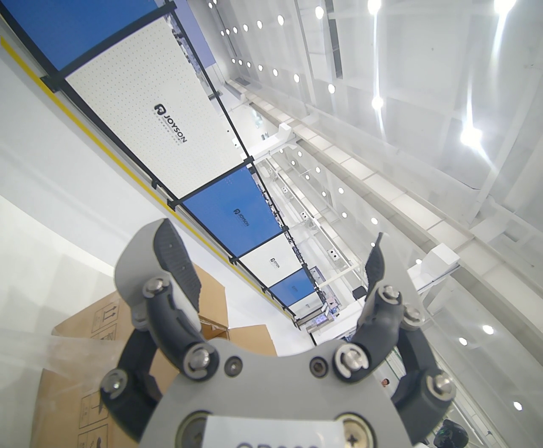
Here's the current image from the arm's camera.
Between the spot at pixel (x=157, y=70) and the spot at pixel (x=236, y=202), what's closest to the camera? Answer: the spot at pixel (x=157, y=70)
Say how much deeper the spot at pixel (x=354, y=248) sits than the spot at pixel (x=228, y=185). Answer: about 530 cm
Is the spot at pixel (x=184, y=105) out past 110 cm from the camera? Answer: yes
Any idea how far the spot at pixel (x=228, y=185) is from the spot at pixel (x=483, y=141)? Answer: about 526 cm
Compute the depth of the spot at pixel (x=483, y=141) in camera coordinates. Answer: about 390 cm
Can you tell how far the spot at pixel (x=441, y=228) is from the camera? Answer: about 501 cm
